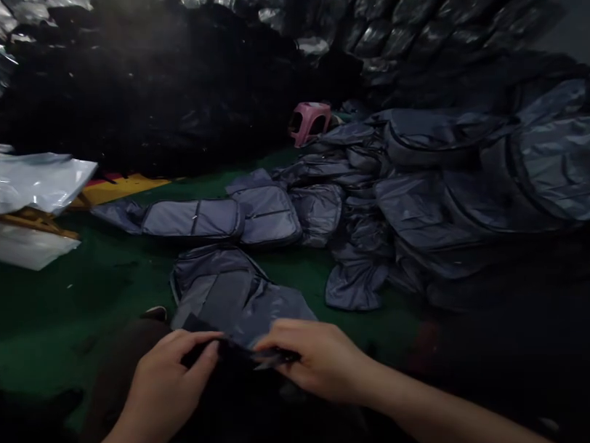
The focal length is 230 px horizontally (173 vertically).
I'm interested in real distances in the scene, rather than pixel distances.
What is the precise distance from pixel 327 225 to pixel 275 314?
2.751 feet

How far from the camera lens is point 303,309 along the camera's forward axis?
1.258 feet

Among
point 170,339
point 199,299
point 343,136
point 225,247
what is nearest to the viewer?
point 170,339

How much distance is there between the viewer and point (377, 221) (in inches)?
50.72

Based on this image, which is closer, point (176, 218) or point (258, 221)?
point (176, 218)

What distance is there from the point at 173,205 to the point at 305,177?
885 millimetres

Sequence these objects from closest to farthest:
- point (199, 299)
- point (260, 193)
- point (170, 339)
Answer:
1. point (170, 339)
2. point (199, 299)
3. point (260, 193)

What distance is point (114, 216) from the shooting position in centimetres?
103.6

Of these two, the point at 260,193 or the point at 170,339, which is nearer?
the point at 170,339

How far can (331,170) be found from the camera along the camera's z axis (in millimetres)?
1367

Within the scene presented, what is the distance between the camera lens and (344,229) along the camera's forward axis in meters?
1.34

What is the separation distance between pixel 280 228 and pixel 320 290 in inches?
17.12

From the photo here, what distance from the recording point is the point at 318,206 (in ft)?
4.20

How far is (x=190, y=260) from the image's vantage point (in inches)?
35.71

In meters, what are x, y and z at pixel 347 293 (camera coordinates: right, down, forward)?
(0.237, 0.443, 1.092)

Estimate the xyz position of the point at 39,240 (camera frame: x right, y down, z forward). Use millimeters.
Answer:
(-1198, 108, 871)

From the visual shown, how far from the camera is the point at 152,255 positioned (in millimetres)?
959

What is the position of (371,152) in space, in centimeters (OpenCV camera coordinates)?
(40.2, -49.6, 139.8)

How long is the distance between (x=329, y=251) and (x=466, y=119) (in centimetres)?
93.9

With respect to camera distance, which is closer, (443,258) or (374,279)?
(443,258)

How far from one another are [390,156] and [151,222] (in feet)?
4.08

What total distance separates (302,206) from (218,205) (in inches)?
18.52

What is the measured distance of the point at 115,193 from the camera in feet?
4.44
